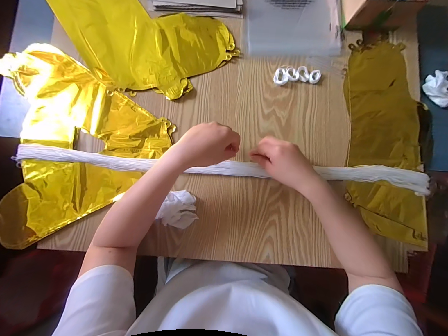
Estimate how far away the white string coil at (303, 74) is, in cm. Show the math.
Edge pixels: (302, 66), (304, 82)
True size ≈ 3.5 cm
Size in pixels = sqrt((304 - 302)^2 + (82 - 66)^2) = 16 px
Focal length ≈ 190 px
Distance = focal length * true size / size in pixels = 190 * 3.5 / 16 = 41.6 cm
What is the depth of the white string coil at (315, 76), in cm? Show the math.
Edge pixels: (315, 69), (315, 84)
True size ≈ 3.0 cm
Size in pixels = 84 - 69 = 15 px
Distance = focal length * true size / size in pixels = 190 * 3.0 / 15 = 38.0 cm
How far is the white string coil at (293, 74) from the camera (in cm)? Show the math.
Edge pixels: (292, 67), (292, 81)
True size ≈ 3.1 cm
Size in pixels = 81 - 67 = 14 px
Distance = focal length * true size / size in pixels = 190 * 3.1 / 14 = 42.1 cm
